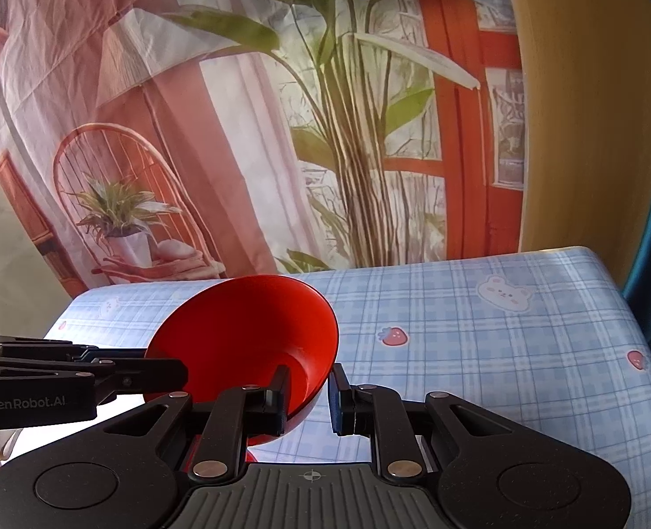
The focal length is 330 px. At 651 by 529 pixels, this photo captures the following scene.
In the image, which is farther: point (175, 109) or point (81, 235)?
point (81, 235)

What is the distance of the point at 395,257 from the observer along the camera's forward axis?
0.505 meters

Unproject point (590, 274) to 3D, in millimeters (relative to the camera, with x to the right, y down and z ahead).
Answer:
(338, 3, 321)

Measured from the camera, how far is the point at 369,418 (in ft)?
0.290

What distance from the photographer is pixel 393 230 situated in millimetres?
477

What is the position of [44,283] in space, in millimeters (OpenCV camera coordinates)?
(-1028, 43, 889)

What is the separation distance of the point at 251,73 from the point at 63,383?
406 millimetres

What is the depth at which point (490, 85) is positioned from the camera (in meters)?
0.307

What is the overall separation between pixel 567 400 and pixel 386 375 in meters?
0.179

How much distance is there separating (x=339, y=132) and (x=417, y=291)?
8.63 inches

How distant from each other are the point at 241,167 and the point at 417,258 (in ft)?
0.972

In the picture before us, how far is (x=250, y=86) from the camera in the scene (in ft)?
1.261

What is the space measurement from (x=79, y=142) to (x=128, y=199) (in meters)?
0.171

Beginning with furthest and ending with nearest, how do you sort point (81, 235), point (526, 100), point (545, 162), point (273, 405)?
point (81, 235)
point (545, 162)
point (526, 100)
point (273, 405)

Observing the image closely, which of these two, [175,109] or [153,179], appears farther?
[153,179]

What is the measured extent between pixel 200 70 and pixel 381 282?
37.9cm

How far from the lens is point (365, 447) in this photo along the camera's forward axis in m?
0.243

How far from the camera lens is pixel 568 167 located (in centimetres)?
33.6

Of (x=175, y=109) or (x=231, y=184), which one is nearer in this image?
(x=175, y=109)

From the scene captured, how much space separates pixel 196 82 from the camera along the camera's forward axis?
0.390m

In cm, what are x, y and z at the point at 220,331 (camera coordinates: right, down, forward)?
(-6.5, 4.1, 19.4)

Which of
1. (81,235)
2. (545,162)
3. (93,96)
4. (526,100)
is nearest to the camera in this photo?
(526,100)

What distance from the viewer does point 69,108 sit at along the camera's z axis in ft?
1.436
